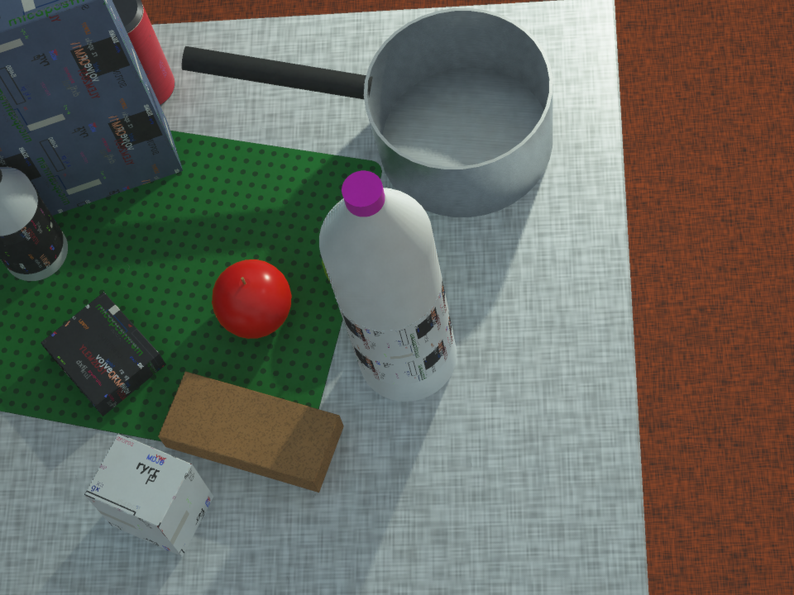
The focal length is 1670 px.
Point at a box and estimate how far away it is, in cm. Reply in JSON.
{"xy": [103, 354], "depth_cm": 149.4}
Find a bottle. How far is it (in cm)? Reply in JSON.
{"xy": [389, 288], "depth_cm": 126.6}
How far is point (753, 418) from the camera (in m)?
2.359
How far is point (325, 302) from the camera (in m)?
1.521
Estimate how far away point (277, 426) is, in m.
1.444
